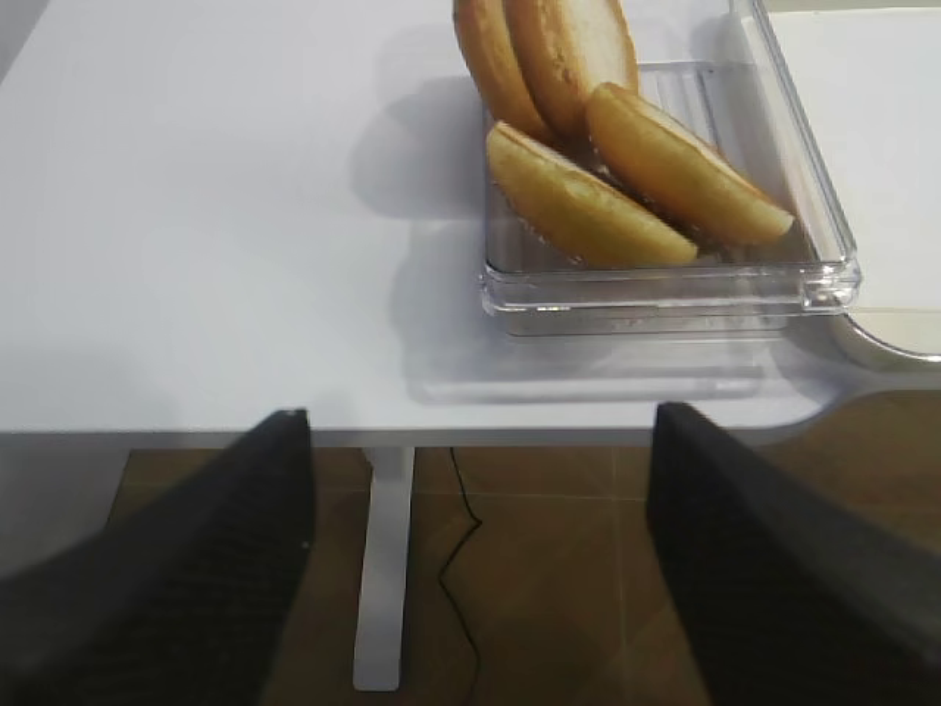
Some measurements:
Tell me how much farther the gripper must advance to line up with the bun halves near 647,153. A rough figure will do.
Close to 17 centimeters.
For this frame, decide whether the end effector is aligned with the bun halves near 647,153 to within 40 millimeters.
no
